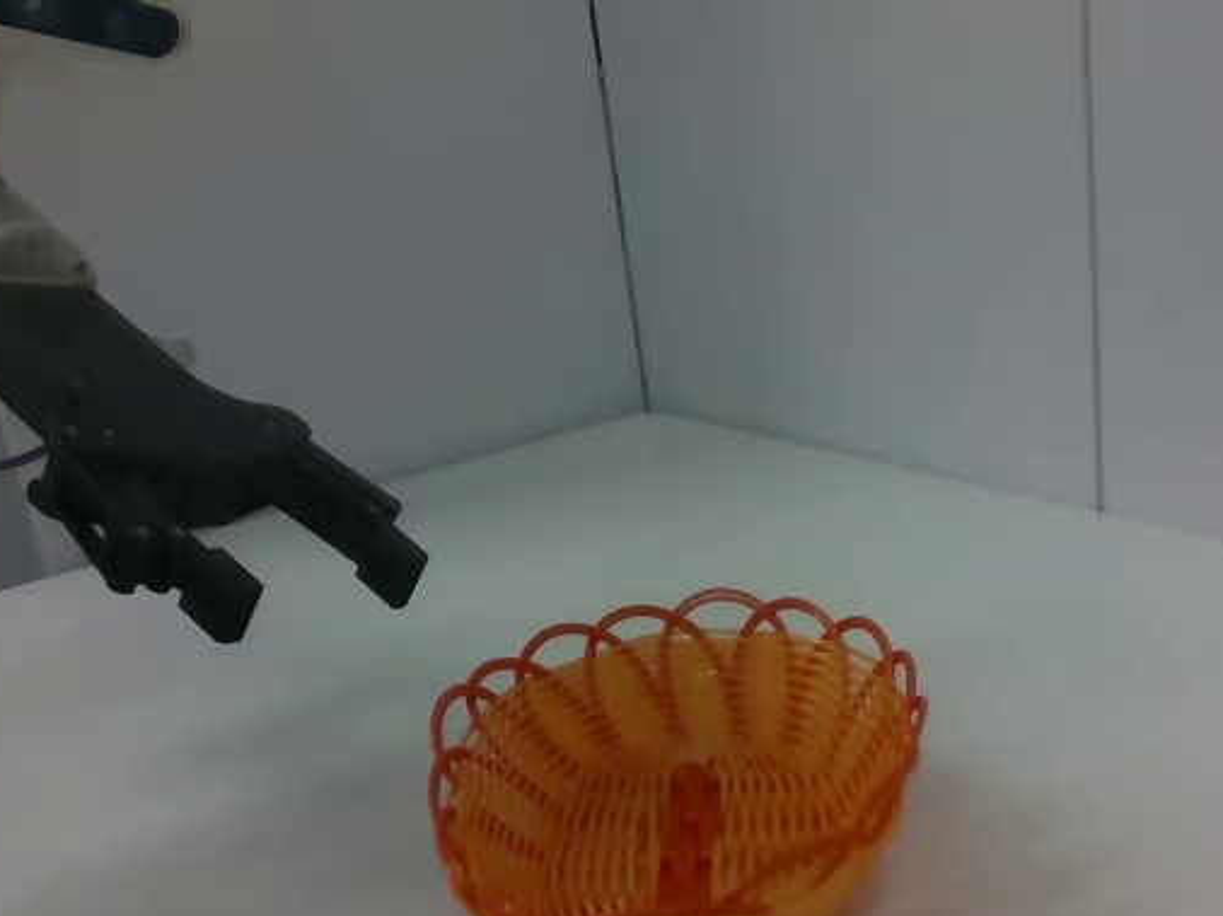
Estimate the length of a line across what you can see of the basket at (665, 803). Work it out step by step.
Physical size ≈ 12.3 cm
Edges: (445, 862), (916, 744)
Apparent size = sqrt((916 - 445)^2 + (862 - 744)^2) = 486 px
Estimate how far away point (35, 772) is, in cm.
55.5
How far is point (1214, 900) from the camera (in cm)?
36.4
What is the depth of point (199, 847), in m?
0.475
